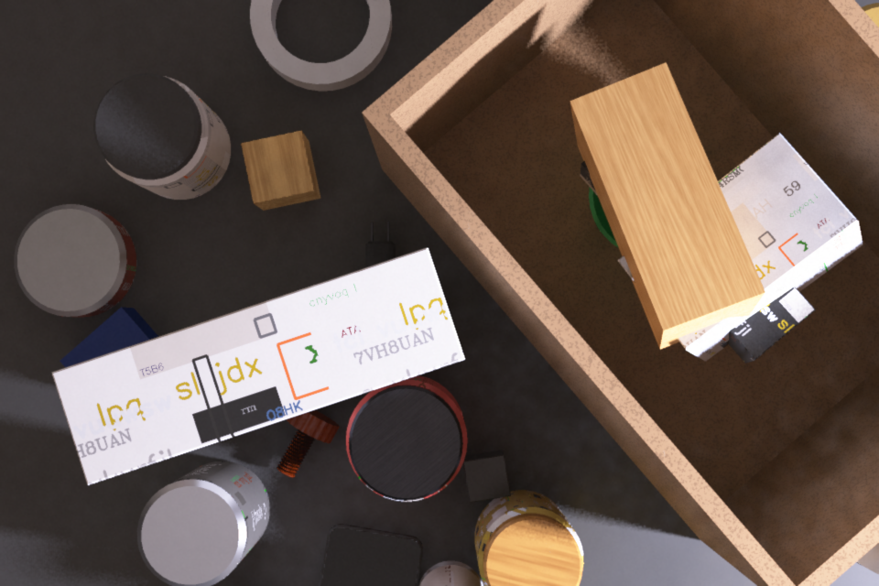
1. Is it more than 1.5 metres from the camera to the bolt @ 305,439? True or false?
False
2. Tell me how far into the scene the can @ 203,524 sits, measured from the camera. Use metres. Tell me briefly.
It's 0.721 metres away.
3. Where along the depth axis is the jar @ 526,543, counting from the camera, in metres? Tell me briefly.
Its depth is about 0.724 metres.
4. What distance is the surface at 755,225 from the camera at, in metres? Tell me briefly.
Estimated at 0.667 metres.
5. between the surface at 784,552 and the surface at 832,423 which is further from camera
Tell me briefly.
It would be the surface at 832,423.
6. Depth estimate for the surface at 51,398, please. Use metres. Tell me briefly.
About 0.834 metres from the camera.
